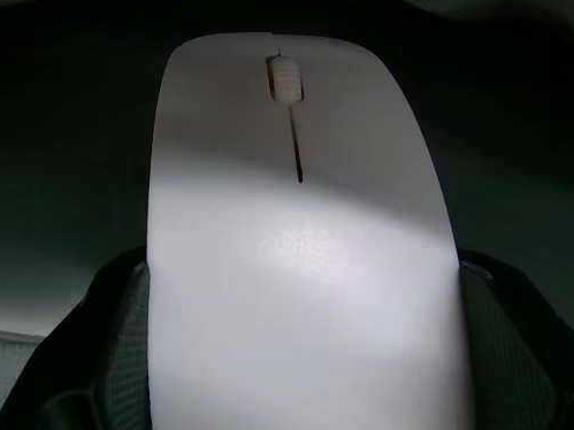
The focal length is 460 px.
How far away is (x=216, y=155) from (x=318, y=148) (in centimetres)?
1.9

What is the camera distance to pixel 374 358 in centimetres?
7.1

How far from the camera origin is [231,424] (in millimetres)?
67

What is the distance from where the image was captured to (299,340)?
7.0 cm

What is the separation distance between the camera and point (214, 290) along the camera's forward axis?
0.071 meters

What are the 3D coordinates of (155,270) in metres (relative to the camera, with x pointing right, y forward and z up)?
(-0.021, 0.072, -0.009)

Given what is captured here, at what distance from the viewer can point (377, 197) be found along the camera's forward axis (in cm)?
8.0

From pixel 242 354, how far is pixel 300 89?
0.178 feet

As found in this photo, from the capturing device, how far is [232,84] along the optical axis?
93 mm

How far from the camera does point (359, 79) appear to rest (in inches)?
3.92

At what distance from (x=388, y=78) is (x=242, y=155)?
42mm

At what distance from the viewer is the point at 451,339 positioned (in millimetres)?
75

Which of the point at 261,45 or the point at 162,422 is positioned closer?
the point at 162,422

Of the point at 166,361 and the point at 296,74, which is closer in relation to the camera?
the point at 166,361

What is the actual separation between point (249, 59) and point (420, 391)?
74 millimetres

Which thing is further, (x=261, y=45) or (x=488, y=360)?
(x=261, y=45)

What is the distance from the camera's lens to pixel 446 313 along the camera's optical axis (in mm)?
76

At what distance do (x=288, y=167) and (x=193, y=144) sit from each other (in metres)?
0.018

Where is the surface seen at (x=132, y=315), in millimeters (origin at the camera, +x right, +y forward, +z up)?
(-23, 66, -15)

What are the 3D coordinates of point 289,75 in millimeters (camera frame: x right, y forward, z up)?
(0, 93, 29)
